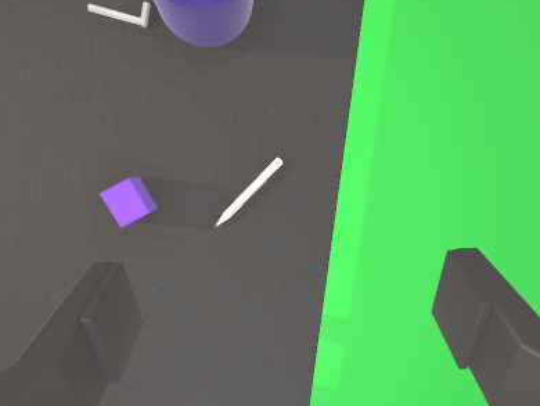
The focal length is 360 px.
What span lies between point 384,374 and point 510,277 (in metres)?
0.632

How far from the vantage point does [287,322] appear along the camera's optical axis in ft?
1.234

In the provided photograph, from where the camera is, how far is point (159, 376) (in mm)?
367

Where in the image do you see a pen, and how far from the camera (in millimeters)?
[249,190], 351 millimeters

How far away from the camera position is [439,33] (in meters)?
1.254

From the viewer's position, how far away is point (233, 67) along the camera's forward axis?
346mm

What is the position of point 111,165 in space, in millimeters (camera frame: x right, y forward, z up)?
(-148, 343, 35)

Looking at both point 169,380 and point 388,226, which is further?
point 388,226

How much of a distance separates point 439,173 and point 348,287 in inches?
21.25

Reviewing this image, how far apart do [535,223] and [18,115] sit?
1645 millimetres

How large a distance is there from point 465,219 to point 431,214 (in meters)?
0.145

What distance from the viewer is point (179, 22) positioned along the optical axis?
29.6cm

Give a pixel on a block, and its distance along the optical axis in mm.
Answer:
(129,201), 313 mm

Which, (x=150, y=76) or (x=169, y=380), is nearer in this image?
(x=150, y=76)

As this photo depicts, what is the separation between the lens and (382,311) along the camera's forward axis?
52.43 inches

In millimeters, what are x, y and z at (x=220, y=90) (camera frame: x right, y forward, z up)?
(-46, 347, 107)

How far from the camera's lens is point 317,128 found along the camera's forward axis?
36.0 cm

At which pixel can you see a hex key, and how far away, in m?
(123, 15), 0.327 m

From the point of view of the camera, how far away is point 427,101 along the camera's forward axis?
127.2cm
